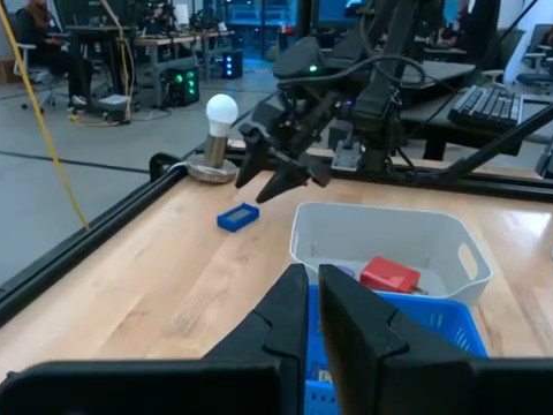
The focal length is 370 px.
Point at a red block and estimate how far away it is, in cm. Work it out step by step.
Pixel: (386, 276)
Opposite edges: (365, 268), (416, 287)
Size in the image = √((416 - 365)² + (287 - 268)²) = 54 px
Physical size ≈ 5.8 cm
Distance = focal length · physical size / size in the image = 370 · 5.8 / 54 = 39.7 cm
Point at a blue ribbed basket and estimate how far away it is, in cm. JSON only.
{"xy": [442, 316], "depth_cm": 34.5}
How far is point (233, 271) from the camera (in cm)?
47.2
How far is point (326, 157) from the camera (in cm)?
79.8
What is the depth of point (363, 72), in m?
0.559
